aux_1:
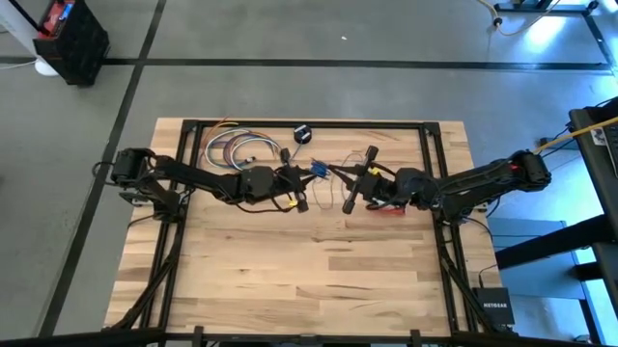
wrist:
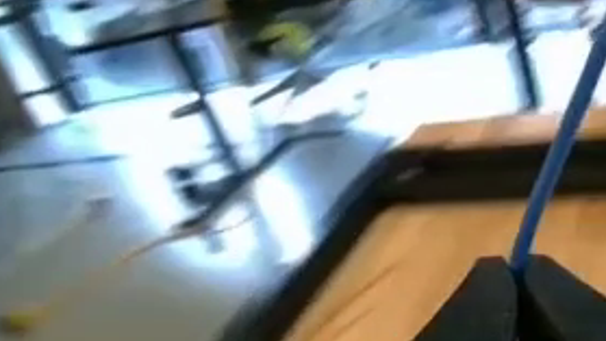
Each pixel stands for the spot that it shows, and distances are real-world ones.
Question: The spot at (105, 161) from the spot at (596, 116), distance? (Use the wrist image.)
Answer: 3.66 m

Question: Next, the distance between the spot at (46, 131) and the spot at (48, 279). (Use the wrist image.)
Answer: Close to 1.84 m.

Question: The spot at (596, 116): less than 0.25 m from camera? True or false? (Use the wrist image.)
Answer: false

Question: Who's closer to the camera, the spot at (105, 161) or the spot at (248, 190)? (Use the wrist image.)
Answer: the spot at (248, 190)

